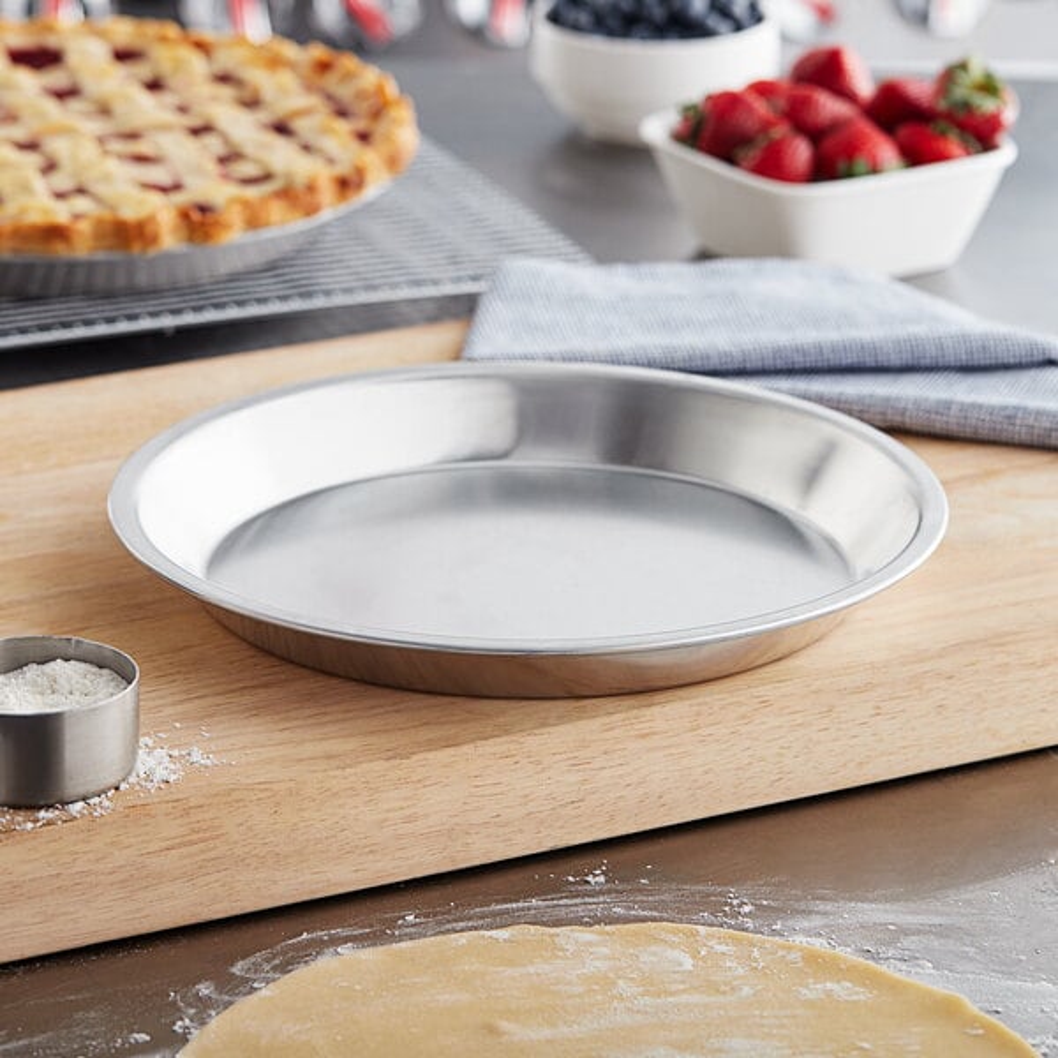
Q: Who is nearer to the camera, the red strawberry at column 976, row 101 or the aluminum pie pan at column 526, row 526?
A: The aluminum pie pan.
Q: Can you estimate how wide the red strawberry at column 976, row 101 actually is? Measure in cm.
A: 3.5 centimetres.
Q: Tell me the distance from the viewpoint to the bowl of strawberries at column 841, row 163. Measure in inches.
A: 44.2 inches.
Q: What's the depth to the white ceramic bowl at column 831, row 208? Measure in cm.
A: 111.5 centimetres.
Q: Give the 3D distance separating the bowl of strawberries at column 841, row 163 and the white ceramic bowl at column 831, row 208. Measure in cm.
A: 2.1 centimetres.
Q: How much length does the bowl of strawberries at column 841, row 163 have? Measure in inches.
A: 5.5 inches.
